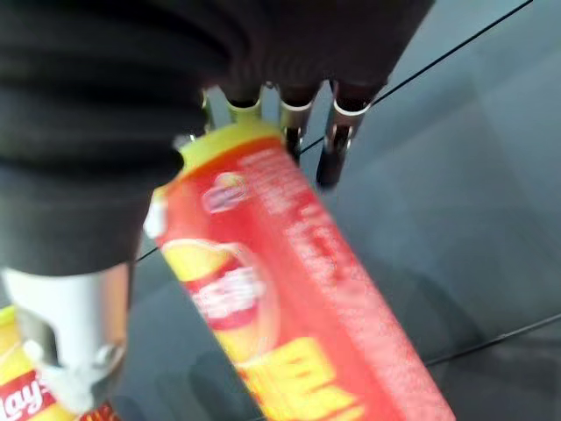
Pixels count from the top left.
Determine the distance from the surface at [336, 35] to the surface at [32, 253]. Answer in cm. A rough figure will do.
The distance is about 8 centimetres.

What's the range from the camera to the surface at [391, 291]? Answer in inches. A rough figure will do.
Approximately 10 inches.

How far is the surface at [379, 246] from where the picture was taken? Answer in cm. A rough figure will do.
Close to 25 centimetres.

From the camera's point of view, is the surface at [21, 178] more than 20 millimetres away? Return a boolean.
True

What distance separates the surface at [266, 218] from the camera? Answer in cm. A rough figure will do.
About 9 centimetres from the camera.

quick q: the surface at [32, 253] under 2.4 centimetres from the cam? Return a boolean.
False

